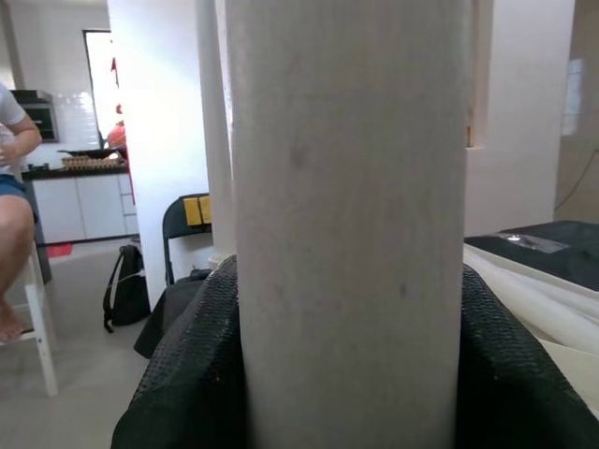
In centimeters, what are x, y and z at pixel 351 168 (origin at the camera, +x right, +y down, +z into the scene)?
(0.7, -0.7, 5.3)

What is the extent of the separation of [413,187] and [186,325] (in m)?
0.042

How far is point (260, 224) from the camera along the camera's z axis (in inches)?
2.21

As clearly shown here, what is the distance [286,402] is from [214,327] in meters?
0.016

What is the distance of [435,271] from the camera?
0.055 meters

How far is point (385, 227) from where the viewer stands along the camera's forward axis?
0.174 feet

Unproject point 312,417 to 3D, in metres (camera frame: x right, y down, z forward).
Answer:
(0.002, 0.029, 0.055)

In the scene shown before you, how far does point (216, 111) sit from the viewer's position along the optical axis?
57.4cm

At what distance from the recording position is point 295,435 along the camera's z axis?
5.6 centimetres

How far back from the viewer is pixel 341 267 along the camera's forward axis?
5.3cm

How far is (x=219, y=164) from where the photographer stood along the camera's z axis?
1.912ft

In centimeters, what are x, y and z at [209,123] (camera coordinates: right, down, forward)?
(-13.8, -14.8, 57.5)

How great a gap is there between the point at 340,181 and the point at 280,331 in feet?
0.076

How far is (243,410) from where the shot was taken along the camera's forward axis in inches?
2.37

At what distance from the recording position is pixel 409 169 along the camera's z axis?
0.177 feet
